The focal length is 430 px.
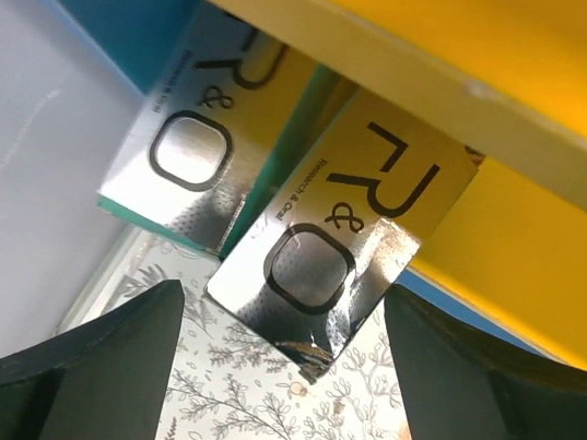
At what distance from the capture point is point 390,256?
0.121 m

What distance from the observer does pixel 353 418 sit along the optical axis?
0.972 feet

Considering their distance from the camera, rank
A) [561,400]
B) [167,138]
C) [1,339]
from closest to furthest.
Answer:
[561,400] → [167,138] → [1,339]

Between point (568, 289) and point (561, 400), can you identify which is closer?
point (561, 400)

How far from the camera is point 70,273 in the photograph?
329 millimetres

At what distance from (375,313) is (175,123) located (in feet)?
0.703

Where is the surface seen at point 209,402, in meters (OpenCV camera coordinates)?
(-0.062, 0.133, 0.305)

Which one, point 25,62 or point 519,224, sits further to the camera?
point 25,62

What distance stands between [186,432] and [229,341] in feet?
0.242

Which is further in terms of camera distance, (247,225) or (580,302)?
(580,302)

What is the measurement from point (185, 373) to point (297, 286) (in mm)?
228

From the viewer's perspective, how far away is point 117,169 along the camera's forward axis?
0.464ft

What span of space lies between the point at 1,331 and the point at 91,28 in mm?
251

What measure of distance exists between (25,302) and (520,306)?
30.8 cm

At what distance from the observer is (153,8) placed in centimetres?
14.6

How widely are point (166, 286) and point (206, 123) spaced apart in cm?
5.4

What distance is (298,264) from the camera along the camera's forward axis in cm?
12.1

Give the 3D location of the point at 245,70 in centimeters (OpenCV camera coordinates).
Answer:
(-1.6, -4.9, 14.2)

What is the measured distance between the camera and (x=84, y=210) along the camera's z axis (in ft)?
0.998

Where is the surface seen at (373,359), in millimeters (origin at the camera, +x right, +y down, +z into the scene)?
(57, 100, 301)

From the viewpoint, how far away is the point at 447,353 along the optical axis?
9.1 cm

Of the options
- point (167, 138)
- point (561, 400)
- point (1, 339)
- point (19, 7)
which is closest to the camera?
point (561, 400)

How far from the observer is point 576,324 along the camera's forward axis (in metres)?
0.161
